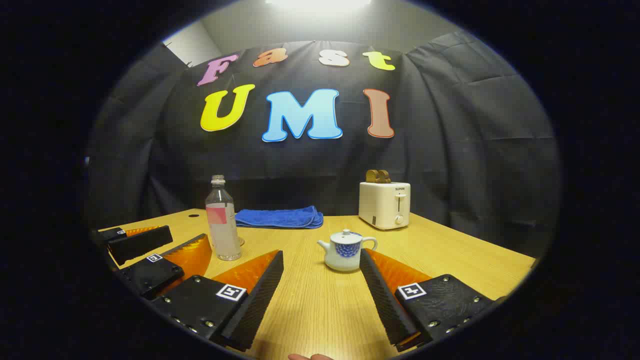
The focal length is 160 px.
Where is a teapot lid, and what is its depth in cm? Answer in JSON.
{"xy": [345, 238], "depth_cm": 27.3}
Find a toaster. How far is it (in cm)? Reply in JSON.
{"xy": [385, 198], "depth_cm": 45.5}
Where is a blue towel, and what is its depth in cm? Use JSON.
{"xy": [303, 218], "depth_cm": 56.3}
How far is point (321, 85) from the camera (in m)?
0.66
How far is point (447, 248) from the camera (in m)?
0.28
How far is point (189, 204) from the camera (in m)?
0.66
